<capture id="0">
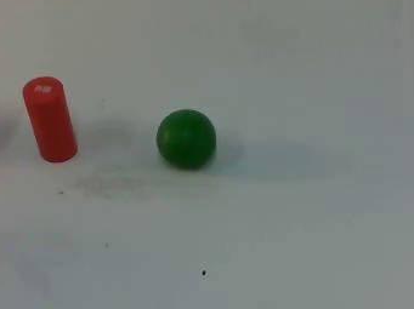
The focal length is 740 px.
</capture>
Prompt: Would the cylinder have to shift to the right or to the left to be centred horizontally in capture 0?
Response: Right.

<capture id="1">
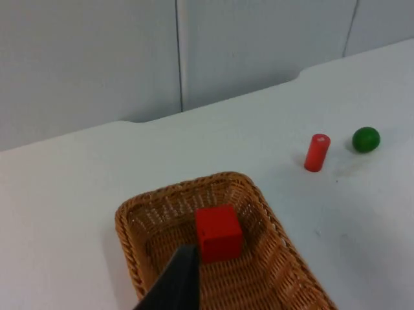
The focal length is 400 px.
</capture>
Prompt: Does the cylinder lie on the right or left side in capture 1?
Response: Right.

